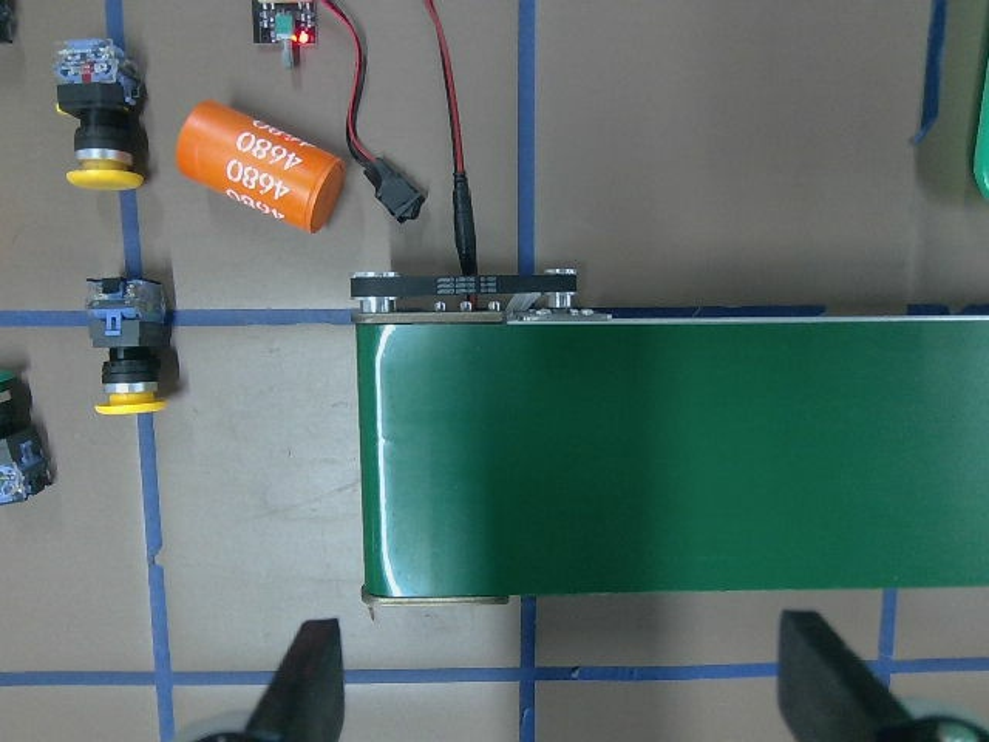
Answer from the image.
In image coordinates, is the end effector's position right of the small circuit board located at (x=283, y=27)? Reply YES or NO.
YES

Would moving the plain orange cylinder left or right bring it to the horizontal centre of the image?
right

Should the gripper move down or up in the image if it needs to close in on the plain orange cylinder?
up

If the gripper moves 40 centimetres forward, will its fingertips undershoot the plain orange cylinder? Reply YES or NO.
NO

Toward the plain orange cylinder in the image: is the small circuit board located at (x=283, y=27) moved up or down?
down

